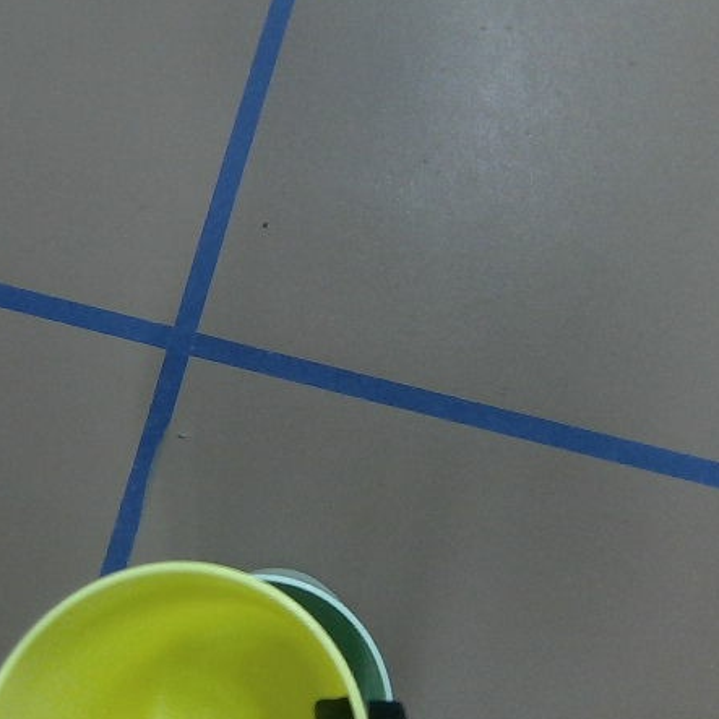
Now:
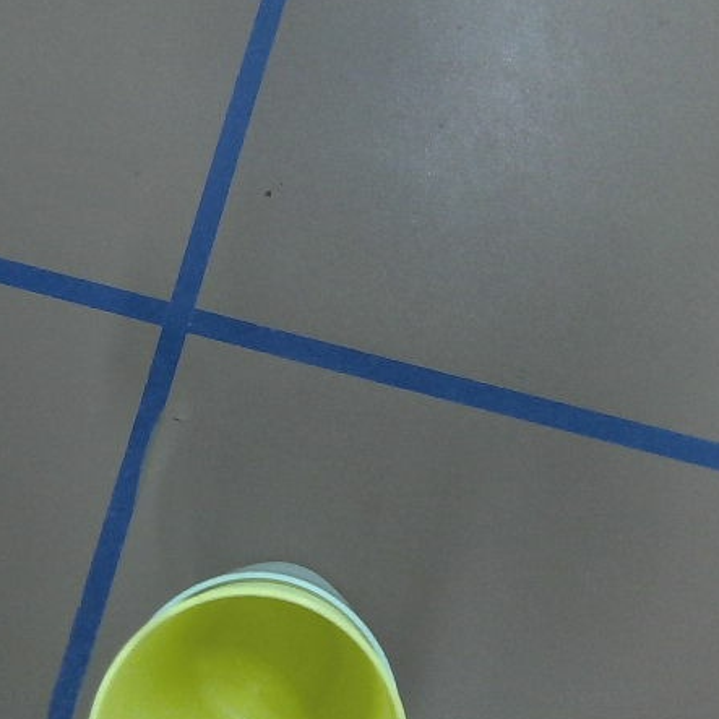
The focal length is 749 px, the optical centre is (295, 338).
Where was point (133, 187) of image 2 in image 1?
[139, 219]
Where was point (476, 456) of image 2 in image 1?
[461, 470]
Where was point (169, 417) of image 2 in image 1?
[173, 435]
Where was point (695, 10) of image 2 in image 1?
[661, 52]
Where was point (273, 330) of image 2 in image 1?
[270, 352]
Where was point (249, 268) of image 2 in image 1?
[247, 294]
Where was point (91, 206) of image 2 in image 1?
[100, 238]
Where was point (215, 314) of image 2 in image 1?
[215, 338]
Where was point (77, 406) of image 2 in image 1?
[86, 425]
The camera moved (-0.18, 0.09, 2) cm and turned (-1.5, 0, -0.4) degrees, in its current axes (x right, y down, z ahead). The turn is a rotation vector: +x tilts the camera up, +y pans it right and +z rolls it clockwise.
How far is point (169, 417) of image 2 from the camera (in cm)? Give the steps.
In image 1: (173, 435)
Lens distortion: small
Corrected for the turn = (173, 435) rotated by (1.5, 0, 0.4) degrees = (173, 414)
Parallax in x = 173 − 169 = 4 px, too small to triangulate
Depth ≈ 29.2 cm
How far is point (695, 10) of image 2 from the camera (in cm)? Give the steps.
In image 1: (661, 52)
Lens distortion: small
Corrected for the turn = (661, 52) rotated by (1.5, 0, 0.4) degrees = (667, 32)
Parallax in x = 667 − 695 = -28 px
Pixels from centre = 667 − 295 = 372 px
Depth = (focal length × move right − pixels from centre × move ahead) ÷ parallax = (749 × (-0.18) − 372 × 2) ÷ (-28) = (-134.82 − 744) ÷ (-28) = -878.82 ÷ (-28) = 31.4 cm
